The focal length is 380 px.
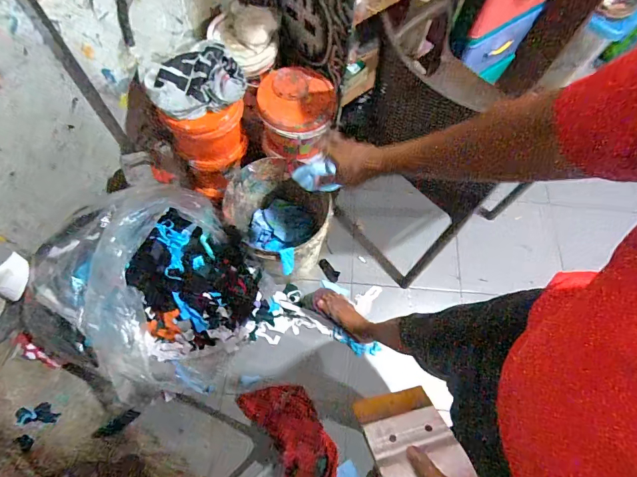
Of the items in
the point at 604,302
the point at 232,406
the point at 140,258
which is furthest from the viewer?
the point at 232,406

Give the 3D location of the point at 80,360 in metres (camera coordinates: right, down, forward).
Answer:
(-0.680, 0.348, 1.078)

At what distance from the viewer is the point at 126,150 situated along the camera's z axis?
3.824 feet

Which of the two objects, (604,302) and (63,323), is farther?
(63,323)

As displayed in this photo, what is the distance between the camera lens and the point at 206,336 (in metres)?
1.041

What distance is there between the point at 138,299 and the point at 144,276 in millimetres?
64

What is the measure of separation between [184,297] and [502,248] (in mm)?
1142

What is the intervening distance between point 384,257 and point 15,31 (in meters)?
1.201

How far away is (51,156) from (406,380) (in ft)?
4.118

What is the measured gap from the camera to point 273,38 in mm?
1011

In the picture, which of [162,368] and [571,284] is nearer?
[571,284]

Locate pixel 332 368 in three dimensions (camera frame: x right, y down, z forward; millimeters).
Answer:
(48, 434, 1255)

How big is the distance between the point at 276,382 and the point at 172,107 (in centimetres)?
87.4

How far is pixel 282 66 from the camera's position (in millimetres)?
1074

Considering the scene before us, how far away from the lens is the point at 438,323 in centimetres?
75.8

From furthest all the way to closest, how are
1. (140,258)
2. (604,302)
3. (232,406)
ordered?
(232,406)
(140,258)
(604,302)

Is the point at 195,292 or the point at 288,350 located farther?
the point at 288,350

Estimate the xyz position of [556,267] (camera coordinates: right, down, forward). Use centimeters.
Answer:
(88.2, 10.8, 139.8)

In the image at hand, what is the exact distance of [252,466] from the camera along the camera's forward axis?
1.122m

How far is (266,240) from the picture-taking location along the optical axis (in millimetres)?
1342

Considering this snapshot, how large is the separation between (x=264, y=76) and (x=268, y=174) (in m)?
0.283

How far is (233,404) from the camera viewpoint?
117.5 cm

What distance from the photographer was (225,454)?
1170 mm
